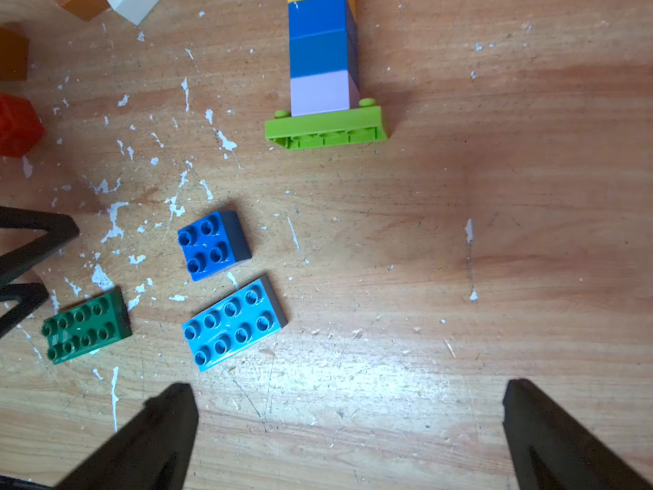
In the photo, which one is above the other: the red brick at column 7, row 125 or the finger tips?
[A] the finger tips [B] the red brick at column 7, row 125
[B] the red brick at column 7, row 125
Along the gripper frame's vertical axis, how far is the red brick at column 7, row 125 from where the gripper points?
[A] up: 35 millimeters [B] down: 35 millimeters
[A] up: 35 millimeters
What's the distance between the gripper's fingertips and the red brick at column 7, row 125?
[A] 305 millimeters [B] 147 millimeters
[A] 305 millimeters
